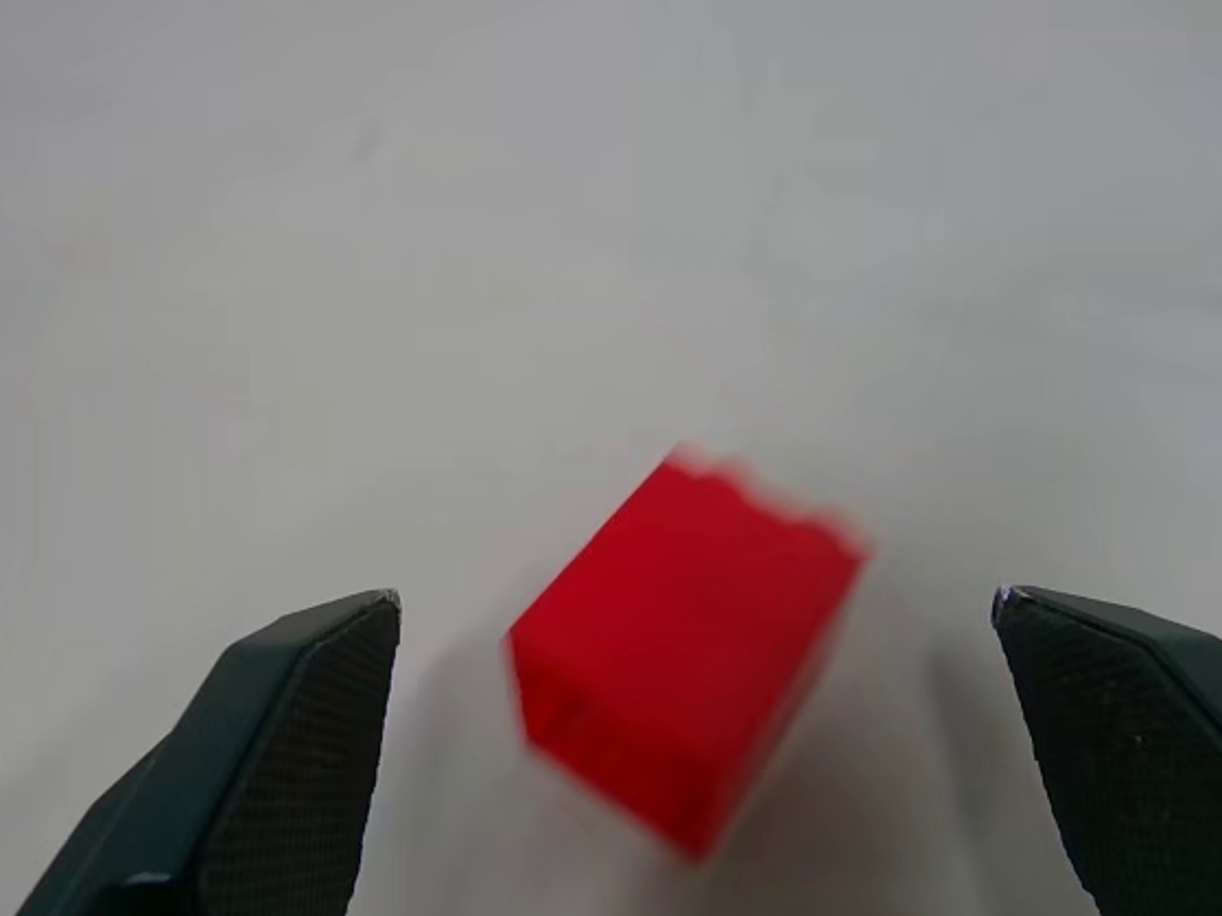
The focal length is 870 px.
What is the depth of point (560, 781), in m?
0.117
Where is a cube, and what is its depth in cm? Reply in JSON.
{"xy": [683, 648], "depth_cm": 9.6}
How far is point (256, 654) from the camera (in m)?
0.074
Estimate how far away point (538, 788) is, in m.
0.116
